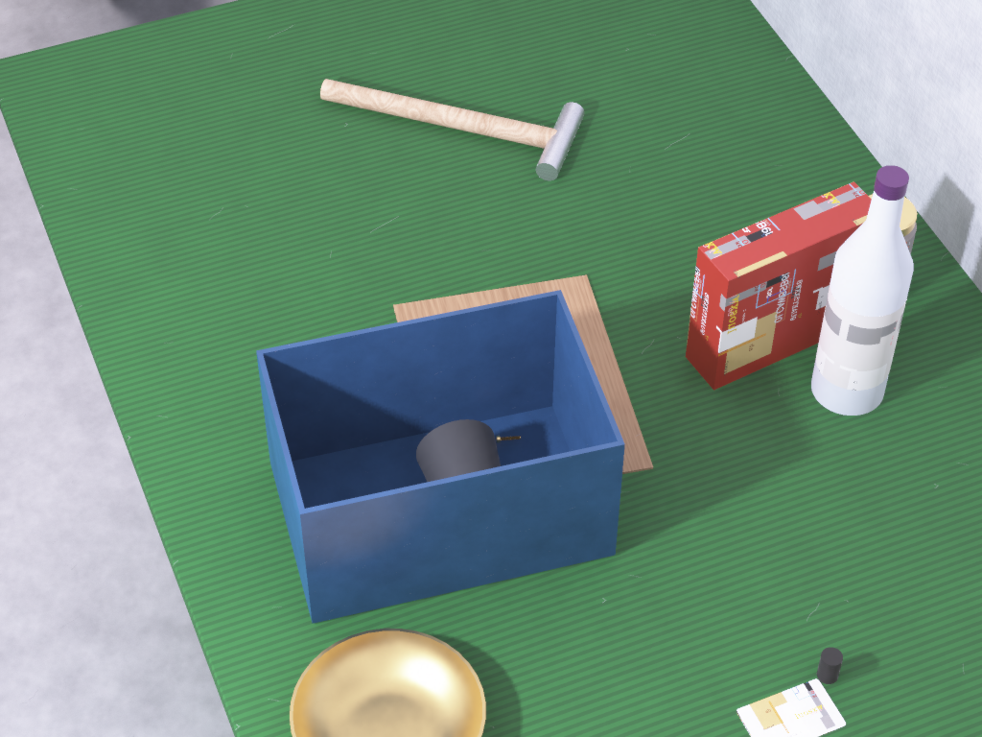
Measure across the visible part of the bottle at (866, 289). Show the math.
Real size ≈ 7.5 cm
Edges: (830, 281), (906, 298)
Size in pixels = √((906 − 830)² + (298 − 281)²) = 78 px
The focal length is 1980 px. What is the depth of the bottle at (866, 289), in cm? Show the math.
Depth = focal length × real size / size in pixels = 1980 × 7.5 / 78 = 190.4 cm
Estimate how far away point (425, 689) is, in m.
1.815
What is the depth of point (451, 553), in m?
1.844
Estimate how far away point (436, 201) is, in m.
2.249
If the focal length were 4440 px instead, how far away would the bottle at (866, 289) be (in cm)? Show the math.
Depth = focal length × real size / size in pixels = 4440 × 7.5 / 78 = 426.9 cm
